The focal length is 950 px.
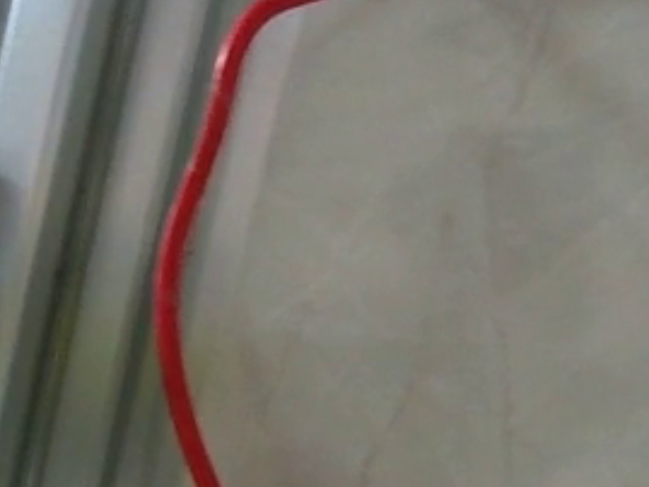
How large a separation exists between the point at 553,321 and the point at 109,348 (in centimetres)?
6.9

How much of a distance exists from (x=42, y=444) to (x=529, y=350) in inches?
3.14

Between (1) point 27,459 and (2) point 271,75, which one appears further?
(1) point 27,459

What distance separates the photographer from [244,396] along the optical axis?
13.7cm

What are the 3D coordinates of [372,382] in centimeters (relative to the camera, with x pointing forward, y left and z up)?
(13.4, -0.7, -2.0)

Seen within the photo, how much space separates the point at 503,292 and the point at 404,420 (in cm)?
2.3

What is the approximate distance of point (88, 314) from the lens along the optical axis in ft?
0.50

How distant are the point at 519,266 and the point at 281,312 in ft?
0.11

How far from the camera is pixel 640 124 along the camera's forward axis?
127 mm

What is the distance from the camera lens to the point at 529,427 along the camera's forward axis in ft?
0.43

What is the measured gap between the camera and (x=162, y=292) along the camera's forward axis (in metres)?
0.12

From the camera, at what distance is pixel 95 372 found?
0.15 m

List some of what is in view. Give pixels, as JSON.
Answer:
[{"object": "loose red cable", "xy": [170, 314]}]

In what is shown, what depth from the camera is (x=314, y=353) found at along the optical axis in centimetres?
13.5

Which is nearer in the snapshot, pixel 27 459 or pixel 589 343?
pixel 589 343

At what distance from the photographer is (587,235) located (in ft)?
0.42

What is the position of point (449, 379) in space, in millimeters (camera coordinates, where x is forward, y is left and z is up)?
(132, -18, -19)

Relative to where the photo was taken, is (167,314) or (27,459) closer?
(167,314)
